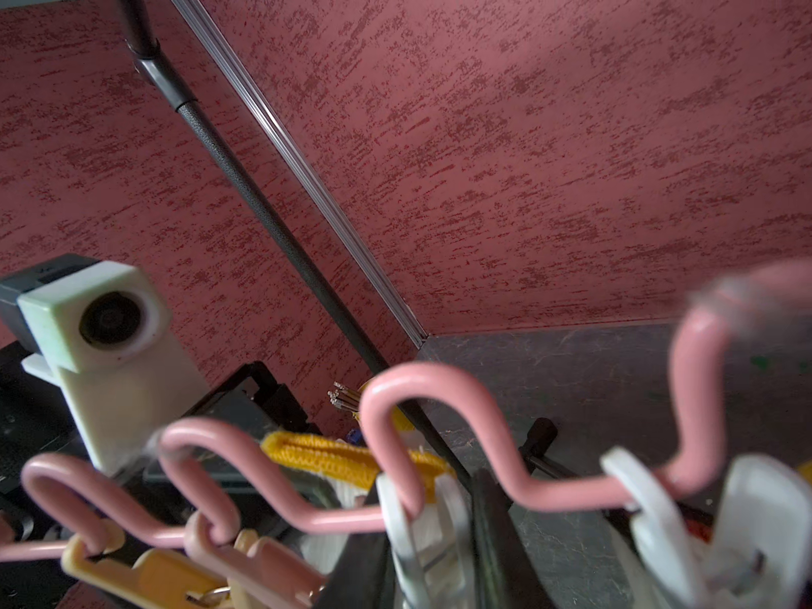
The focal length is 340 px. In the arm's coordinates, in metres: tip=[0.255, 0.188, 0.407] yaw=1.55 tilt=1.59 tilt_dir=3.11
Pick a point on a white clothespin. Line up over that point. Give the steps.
White clothespin: pixel (403, 535)
Where the gripper would land: (437, 492)
Offset right in the image ≈ 0.002 m
Offset up in the image ≈ -0.021 m
Image right, in the arm's axes = (cos(yaw), sin(yaw)) = (cos(1.55), sin(1.55)) = (0.021, 1.000)
Image up, in the arm's axes = (-sin(yaw), cos(yaw)) = (-1.000, 0.021)
Move = offset right × image right + offset up × image up = 0.002 × (0.021, 1.000) + (-0.021) × (-1.000, 0.021) = (0.021, 0.002) m
Target = tip + move = (0.255, 0.188) + (0.021, 0.002) = (0.276, 0.190) m
Length of the move = √(0.021² + 0.002²) = 0.021 m
Lined up to begin with (within 0.02 m)? 0.021 ≥ 0.02, so no
